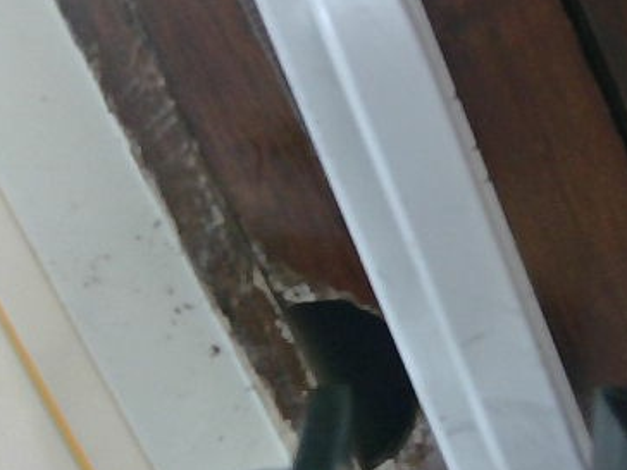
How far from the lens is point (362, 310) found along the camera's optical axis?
0.548ft

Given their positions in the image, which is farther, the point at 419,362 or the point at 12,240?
the point at 12,240

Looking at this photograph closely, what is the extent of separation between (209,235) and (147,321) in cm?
2.4

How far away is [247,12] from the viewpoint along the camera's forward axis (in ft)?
0.524

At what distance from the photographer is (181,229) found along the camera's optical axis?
16.5cm

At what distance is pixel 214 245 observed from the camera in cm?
16.5

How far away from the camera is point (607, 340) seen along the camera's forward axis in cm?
16.6

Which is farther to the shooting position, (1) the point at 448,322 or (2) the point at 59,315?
(2) the point at 59,315

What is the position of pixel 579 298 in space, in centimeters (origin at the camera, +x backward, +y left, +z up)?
(-16.5, -5.6, -1.4)

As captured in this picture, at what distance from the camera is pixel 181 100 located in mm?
162

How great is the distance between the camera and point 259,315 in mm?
166

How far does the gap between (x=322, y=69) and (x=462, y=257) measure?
0.042 meters

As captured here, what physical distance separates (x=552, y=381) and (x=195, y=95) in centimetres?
8.7

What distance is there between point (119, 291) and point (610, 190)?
0.104 meters

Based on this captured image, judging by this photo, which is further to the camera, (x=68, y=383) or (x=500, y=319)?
(x=68, y=383)

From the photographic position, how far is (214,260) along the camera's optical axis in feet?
0.542

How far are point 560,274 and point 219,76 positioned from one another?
0.080 m

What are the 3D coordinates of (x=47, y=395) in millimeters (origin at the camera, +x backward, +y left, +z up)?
(-177, 55, -33)

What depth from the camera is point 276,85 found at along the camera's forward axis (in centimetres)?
16.1

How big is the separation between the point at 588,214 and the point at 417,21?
0.181 feet

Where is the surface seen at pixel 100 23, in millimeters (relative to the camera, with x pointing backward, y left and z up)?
(-161, 41, 41)
